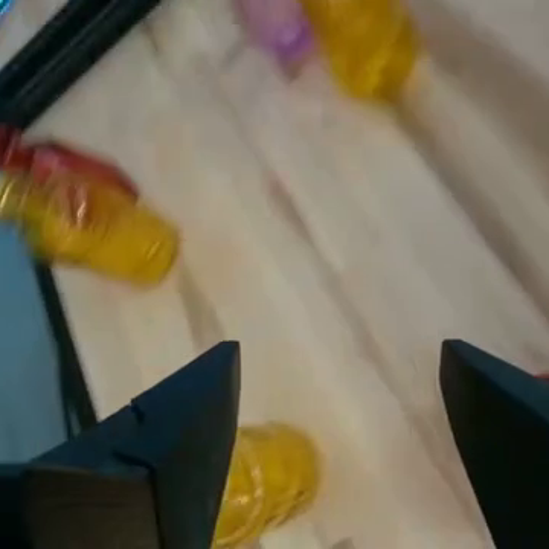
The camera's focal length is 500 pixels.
left/right shift for the yellow vase at x=275, y=470: Left: 2.5 cm
end effector to the yellow vase at x=275, y=470 axial: 11.9 cm
